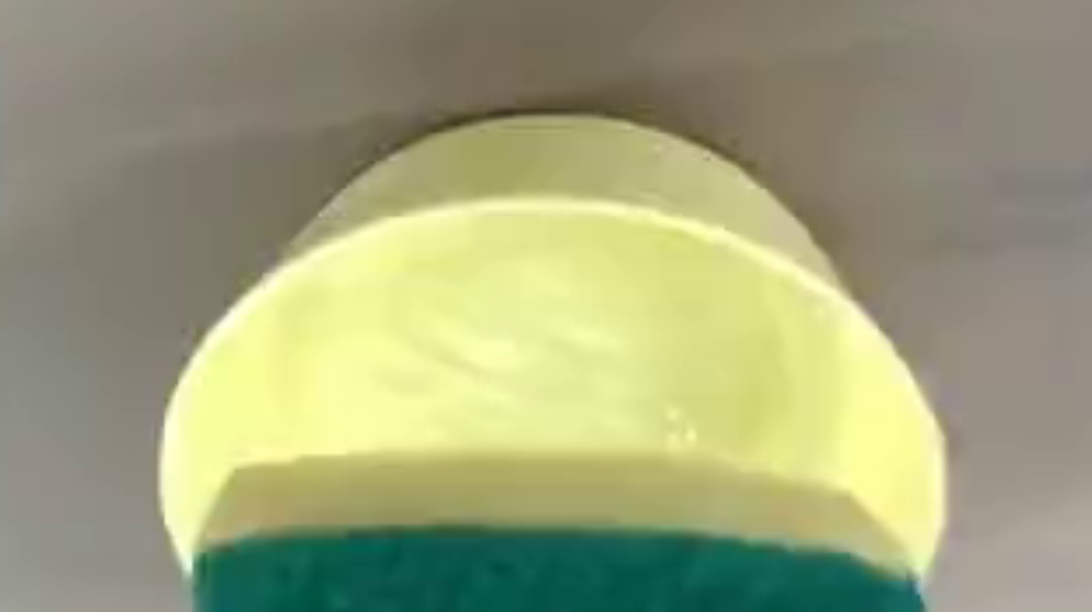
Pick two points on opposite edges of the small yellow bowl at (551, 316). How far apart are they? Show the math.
Real size ≈ 9.3 cm
Edge pixels: (205, 339), (891, 345)
Size in pixels = sqrt((891 - 205)^2 + (345 - 339)^2) = 686 px
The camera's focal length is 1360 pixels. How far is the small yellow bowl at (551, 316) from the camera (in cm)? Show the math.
Depth = focal length * real size / size in pixels = 1360 * 9.3 / 686 = 18.4 cm
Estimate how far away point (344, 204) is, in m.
0.192
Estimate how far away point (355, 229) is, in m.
0.173
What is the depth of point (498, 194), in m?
0.171
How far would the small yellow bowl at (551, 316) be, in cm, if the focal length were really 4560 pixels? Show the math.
Depth = focal length * real size / size in pixels = 4560 * 9.3 / 686 = 61.8 cm
